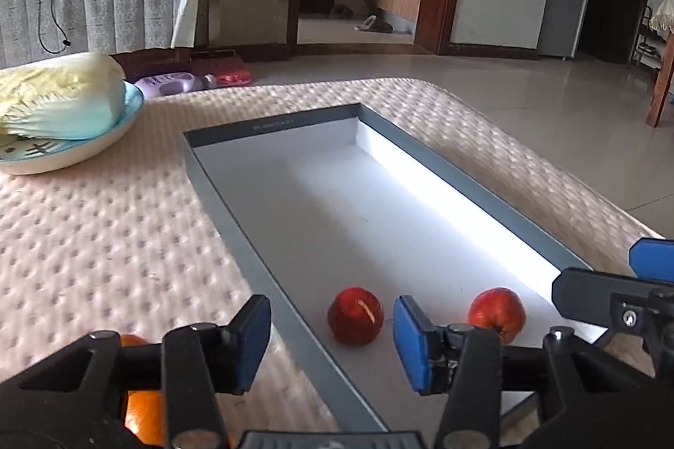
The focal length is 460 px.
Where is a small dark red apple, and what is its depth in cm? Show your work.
Position in the image: (356, 317)
Endpoints: (331, 329), (380, 304)
Size in the image = sqrt((380 - 331)**2 + (329 - 304)**2) = 55 px
True size ~ 2.9 cm
Depth = focal length * true size / size in the image = 460 * 2.9 / 55 = 24.3 cm
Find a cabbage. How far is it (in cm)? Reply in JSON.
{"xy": [70, 96], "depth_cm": 35.9}
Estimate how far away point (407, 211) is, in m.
0.354
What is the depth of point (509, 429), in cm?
19.3
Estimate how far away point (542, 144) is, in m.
1.752
